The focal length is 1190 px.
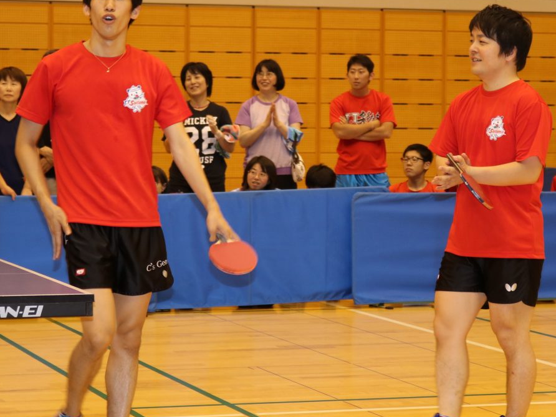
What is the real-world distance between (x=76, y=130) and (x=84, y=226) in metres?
0.34

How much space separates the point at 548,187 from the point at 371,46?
12.4 ft

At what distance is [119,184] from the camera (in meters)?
4.21

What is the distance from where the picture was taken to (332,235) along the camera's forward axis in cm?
948

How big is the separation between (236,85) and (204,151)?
296 inches

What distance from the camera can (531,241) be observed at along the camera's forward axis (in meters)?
4.78

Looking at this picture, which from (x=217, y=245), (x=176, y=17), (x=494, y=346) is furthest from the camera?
(x=176, y=17)

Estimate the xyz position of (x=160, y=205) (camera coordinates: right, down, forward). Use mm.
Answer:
(-885, -24, 8932)

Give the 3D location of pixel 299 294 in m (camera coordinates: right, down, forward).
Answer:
(0.17, 0.68, 9.44)

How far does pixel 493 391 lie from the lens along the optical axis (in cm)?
618

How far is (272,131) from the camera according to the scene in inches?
382

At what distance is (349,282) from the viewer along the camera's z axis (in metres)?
9.62

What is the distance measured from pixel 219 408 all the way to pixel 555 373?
6.92ft

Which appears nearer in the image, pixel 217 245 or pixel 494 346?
pixel 217 245

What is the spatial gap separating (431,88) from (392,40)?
0.96m

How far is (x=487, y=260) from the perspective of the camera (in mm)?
4785

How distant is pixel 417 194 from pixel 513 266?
4614 mm

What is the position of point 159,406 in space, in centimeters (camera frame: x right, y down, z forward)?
(-57, 95, 571)

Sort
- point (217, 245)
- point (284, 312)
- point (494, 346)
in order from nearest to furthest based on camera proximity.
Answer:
point (217, 245)
point (494, 346)
point (284, 312)

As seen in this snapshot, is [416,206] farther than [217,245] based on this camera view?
Yes

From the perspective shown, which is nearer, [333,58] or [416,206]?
[416,206]

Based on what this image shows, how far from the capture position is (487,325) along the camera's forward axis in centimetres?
872

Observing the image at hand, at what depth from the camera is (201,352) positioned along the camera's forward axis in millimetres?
7336
